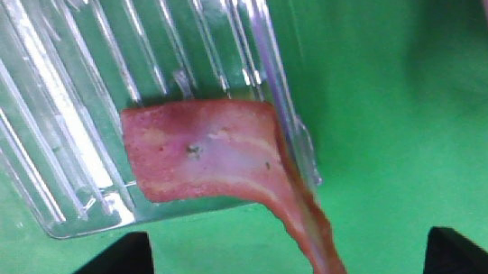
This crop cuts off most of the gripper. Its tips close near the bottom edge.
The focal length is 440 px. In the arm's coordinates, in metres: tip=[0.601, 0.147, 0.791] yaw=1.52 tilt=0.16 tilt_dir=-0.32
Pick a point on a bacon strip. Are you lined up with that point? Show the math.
Bacon strip: pixel (197, 148)
Spot straight below the gripper: (289, 188)
Gap right in the picture: about -0.035 m
Gap up in the picture: about 0.003 m
Picture right, in the arm's axes = (cos(yaw), sin(yaw)) = (cos(1.52), sin(1.52)) = (0.051, 0.999)
Picture up, in the arm's axes = (-sin(yaw), cos(yaw)) = (-0.999, 0.051)
Move = gap right * picture right + gap up * picture up = -0.035 * (0.051, 0.999) + 0.003 * (-0.999, 0.051) = (-0.005, -0.035) m
Goal = tip + move = (0.601, 0.147) + (-0.005, -0.035) = (0.596, 0.112) m
Distance to move = sqrt((-0.005)^2 + (-0.035)^2) = 0.035 m
Lined up (within 0.02 m)? 0.035 >= 0.02, so no
